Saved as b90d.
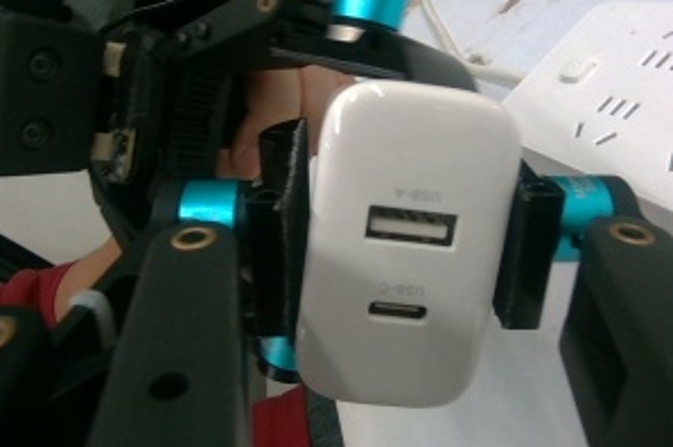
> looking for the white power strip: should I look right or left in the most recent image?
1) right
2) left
1) right
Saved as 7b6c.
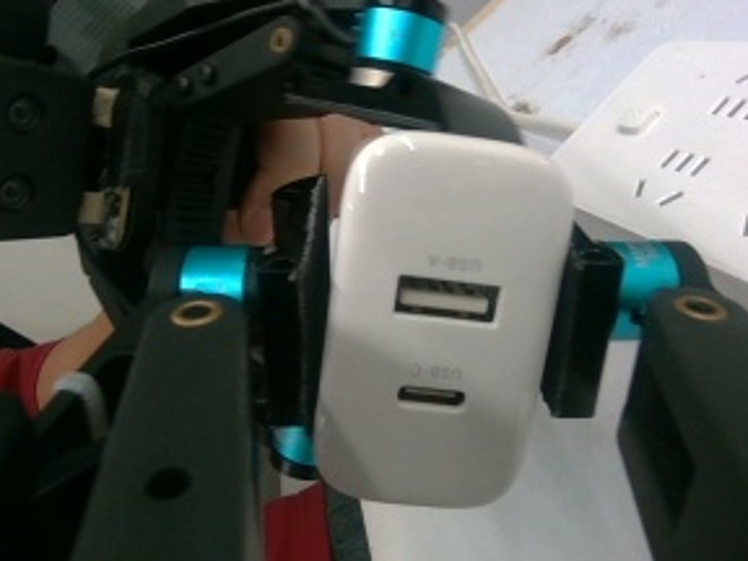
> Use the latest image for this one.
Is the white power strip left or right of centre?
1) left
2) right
2) right
